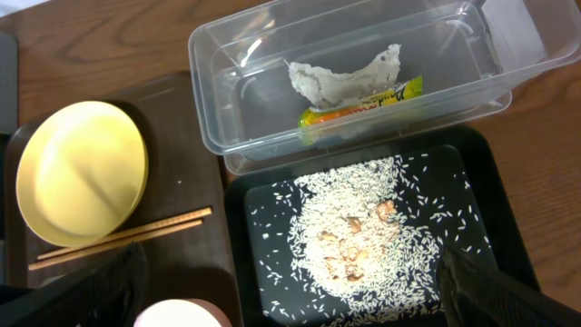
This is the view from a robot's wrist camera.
Operator: How far in front of the end effector tip, along its axis, is the black tray @ (487, 196)? [mm]
Robot: 181 mm
Operator: lateral offset of the black tray @ (487, 196) from the gripper fingers? [mm]
Robot: Right: 198 mm
